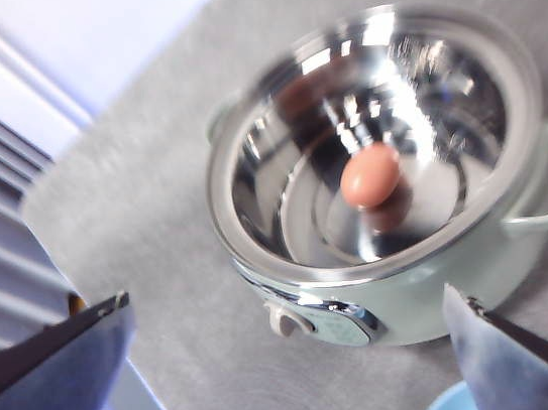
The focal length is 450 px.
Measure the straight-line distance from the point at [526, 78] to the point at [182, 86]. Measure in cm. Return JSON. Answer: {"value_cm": 54.8}
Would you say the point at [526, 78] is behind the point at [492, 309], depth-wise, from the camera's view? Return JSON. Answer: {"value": false}
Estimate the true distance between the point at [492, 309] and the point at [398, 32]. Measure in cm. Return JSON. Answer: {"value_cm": 22.4}
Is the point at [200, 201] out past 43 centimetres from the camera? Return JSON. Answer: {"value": true}
